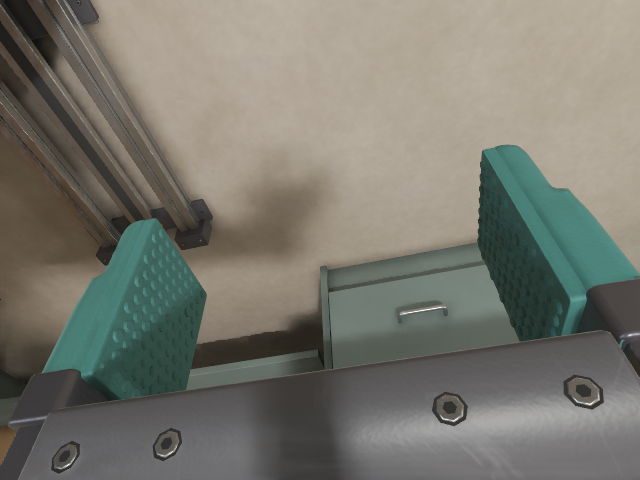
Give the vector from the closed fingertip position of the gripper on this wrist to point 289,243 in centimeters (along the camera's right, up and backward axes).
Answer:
(-7.9, -1.1, -92.2)

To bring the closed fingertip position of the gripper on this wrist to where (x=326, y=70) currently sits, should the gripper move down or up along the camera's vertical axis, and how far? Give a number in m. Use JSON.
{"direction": "up", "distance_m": 0.302}

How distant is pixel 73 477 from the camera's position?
64 millimetres

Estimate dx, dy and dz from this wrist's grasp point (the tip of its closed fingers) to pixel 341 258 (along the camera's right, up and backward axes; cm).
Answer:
(5.6, -5.2, -96.8)

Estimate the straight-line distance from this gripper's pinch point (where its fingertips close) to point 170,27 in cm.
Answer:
70.2

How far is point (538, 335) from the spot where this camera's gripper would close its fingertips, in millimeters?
66

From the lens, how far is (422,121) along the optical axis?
82.5 centimetres

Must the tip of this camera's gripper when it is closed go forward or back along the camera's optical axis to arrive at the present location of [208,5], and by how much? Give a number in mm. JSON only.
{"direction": "forward", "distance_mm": 535}

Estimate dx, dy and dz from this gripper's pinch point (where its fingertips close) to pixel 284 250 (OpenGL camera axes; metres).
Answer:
(-0.093, -0.030, -0.939)

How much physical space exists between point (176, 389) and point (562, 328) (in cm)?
9.8

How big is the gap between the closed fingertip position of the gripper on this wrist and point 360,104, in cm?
71.6

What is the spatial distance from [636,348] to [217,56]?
773 millimetres

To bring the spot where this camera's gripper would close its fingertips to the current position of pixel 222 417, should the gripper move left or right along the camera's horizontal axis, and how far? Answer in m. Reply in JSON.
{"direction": "left", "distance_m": 0.017}

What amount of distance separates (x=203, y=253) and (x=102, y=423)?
1.032 m

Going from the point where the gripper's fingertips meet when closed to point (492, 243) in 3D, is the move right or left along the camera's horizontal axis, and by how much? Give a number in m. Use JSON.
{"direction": "right", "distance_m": 0.047}

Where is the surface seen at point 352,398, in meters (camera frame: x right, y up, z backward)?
(0.005, -0.024, -0.063)

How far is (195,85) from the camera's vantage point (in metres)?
0.758

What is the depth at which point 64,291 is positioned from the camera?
1.155m

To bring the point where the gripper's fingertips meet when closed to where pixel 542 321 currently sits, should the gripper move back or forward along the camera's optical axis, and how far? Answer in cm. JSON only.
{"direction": "back", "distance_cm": 4.2}

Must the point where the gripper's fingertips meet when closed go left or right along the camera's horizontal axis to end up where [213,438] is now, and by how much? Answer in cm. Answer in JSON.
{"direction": "left", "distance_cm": 1.8}
